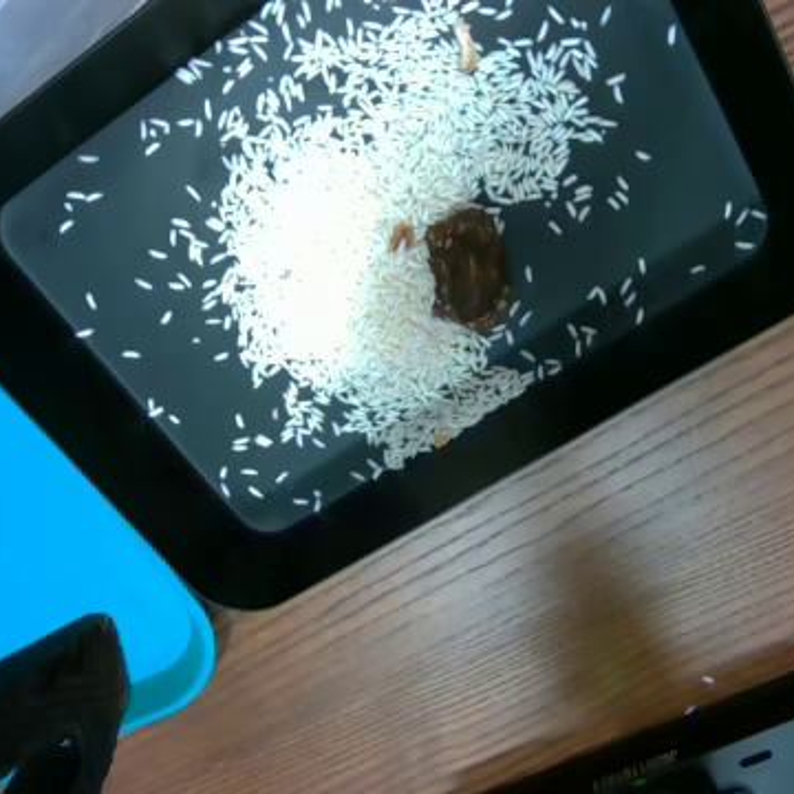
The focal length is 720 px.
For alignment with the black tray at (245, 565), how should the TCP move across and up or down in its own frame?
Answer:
0.092 m to the left / 0.118 m down
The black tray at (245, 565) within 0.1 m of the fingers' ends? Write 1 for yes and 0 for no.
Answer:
0
